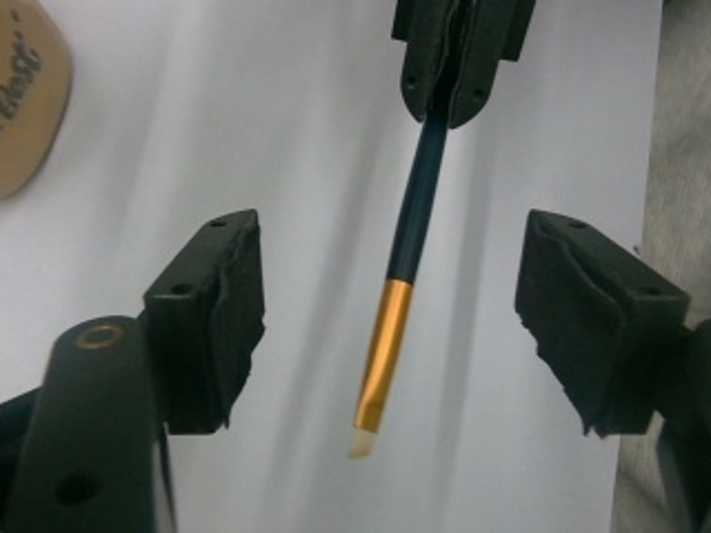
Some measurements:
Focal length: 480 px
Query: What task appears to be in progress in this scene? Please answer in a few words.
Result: Passing a paintbrush between grippers.
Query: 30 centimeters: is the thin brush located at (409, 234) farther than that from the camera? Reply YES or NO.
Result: NO
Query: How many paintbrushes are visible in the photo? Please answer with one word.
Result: One
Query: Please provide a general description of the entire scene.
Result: A black gripper at the top of the view holds a slender paintbrush with a dark handle, a gold-coloured ferrule and pale bristles pointing downward. Two black gripper fingers stand open on either side of the brush, above a white surface. A tan object with dark writing is partly visible at the upper left, and a greyish textured surface lies along the right edge.
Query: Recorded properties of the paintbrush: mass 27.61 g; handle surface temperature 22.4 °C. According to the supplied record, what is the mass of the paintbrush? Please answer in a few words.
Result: 27.61 g
